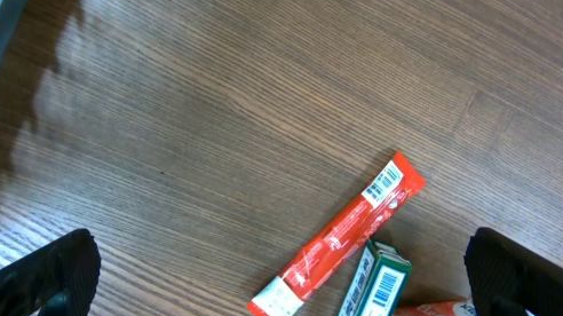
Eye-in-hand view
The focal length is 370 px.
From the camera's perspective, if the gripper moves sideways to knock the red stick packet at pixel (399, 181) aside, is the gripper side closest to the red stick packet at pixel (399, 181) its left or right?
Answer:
right
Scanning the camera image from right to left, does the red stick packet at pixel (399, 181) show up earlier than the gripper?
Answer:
yes
